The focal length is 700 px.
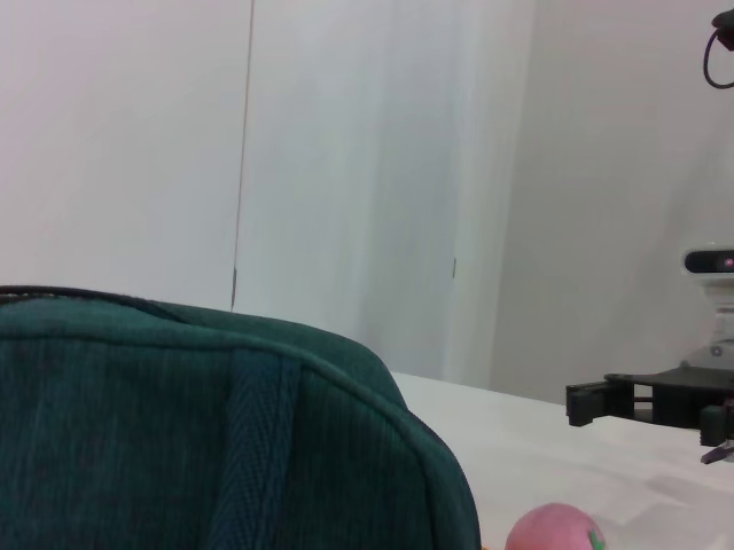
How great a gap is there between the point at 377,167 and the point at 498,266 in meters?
0.64

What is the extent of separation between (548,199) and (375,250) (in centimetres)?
64.1

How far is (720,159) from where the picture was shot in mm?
1450

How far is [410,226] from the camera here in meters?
1.16

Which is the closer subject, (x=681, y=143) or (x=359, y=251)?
(x=359, y=251)

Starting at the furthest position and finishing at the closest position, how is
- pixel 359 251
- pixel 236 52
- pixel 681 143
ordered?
pixel 681 143 > pixel 359 251 > pixel 236 52

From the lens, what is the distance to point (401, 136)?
1.08m

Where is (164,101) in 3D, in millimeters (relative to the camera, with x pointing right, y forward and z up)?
(-180, 649, 163)

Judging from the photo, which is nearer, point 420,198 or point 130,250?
point 130,250

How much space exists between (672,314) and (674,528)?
98.7 centimetres

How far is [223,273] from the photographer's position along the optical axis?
2.497 ft

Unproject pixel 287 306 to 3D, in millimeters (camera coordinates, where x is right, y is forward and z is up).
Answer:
(-92, 881, -36)

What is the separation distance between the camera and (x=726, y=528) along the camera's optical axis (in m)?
0.60

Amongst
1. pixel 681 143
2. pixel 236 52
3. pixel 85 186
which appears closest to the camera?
pixel 85 186

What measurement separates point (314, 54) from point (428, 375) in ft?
2.25

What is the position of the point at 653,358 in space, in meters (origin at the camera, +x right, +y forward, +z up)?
(0.620, 1.491, -0.170)

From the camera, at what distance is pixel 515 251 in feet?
5.19

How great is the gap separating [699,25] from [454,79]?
59.1cm

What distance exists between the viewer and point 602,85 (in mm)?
1507

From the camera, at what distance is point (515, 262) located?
1.58m

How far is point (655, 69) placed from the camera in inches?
57.93

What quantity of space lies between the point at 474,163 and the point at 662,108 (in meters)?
0.44
